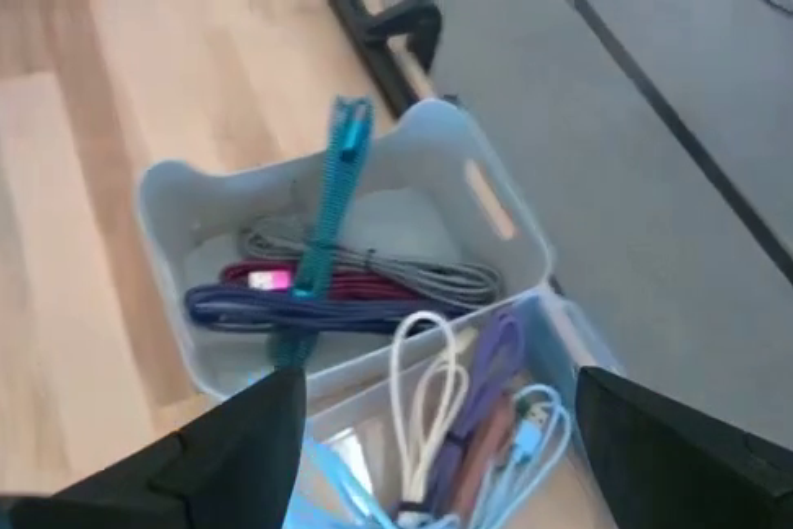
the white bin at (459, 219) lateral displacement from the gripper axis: 3.1 cm right
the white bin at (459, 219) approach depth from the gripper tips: 25.1 cm
